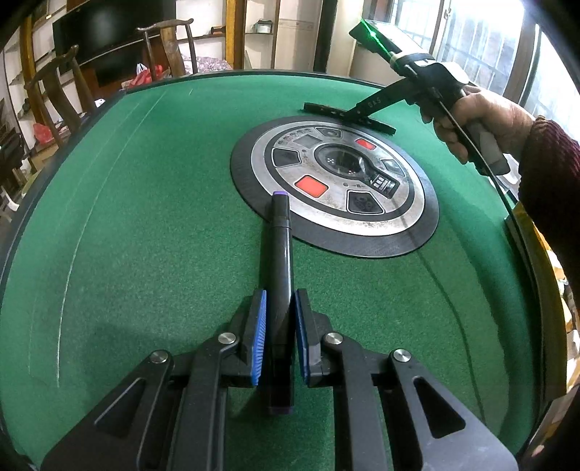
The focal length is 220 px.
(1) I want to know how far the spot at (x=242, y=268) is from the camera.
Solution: 13.3 centimetres
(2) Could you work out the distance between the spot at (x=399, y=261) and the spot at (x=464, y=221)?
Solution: 12.9 centimetres
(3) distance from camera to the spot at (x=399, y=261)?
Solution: 14.7 centimetres
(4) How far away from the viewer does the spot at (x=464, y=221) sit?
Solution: 18.6 centimetres
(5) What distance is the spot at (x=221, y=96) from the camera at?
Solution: 30.9 centimetres
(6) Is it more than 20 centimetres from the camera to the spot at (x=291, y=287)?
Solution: no
